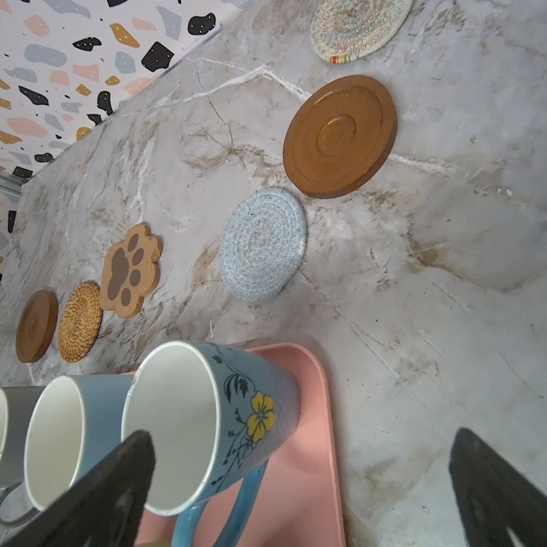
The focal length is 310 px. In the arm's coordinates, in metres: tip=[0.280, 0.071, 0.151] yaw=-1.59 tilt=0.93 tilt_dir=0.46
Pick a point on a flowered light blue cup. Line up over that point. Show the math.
Flowered light blue cup: at (185, 380)
Spot straight below the gripper: (405, 411)
Offset right in the image ~ -0.124 m
Offset up in the image ~ 0.019 m
Image right, in the arm's axes = (cos(yaw), sin(yaw)) = (cos(-1.59), sin(-1.59)) = (-0.019, -1.000)
Image up, in the arm's axes = (-sin(yaw), cos(yaw)) = (1.000, -0.019)
Move = offset right * image right + offset up * image up = -0.124 * (-0.019, -1.000) + 0.019 * (1.000, -0.019) = (0.021, 0.124) m
Goal = tip + move = (0.280, 0.071) + (0.021, 0.124) = (0.301, 0.195) m
Distance to move = sqrt(0.021**2 + 0.124**2) = 0.126 m
Lined up before the move (within 0.02 m)? 0.126 >= 0.02, so no
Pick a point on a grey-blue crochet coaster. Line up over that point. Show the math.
Grey-blue crochet coaster: at (264, 234)
Spot straight below the gripper: (405, 411)
Offset right in the image ~ -0.114 m
Offset up in the image ~ 0.144 m
Image right, in the arm's axes = (cos(yaw), sin(yaw)) = (cos(-1.59), sin(-1.59)) = (-0.019, -1.000)
Image up, in the arm's axes = (-sin(yaw), cos(yaw)) = (1.000, -0.019)
Move = offset right * image right + offset up * image up = -0.114 * (-0.019, -1.000) + 0.144 * (1.000, -0.019) = (0.146, 0.111) m
Goal = tip + move = (0.280, 0.071) + (0.146, 0.111) = (0.426, 0.182) m
Distance to move = sqrt(0.146**2 + 0.111**2) = 0.183 m
Lined up before the move (within 0.02 m)? 0.183 >= 0.02, so no
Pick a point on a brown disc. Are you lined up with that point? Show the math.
Brown disc: at (340, 137)
Spot straight below the gripper: (405, 411)
Offset right in the image ~ -0.030 m
Offset up in the image ~ 0.212 m
Image right, in the arm's axes = (cos(yaw), sin(yaw)) = (cos(-1.59), sin(-1.59)) = (-0.019, -1.000)
Image up, in the arm's axes = (-sin(yaw), cos(yaw)) = (1.000, -0.019)
Move = offset right * image right + offset up * image up = -0.030 * (-0.019, -1.000) + 0.212 * (1.000, -0.019) = (0.213, 0.026) m
Goal = tip + move = (0.280, 0.071) + (0.213, 0.026) = (0.493, 0.097) m
Distance to move = sqrt(0.213**2 + 0.026**2) = 0.215 m
Lined up (within 0.02 m)? 0.215 >= 0.02, so no
